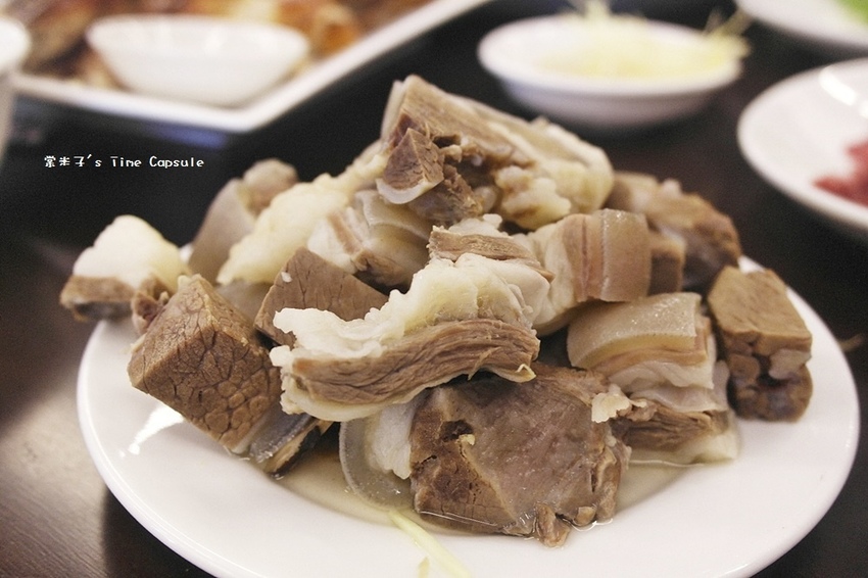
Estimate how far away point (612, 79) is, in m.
0.426
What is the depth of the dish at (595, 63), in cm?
43.9
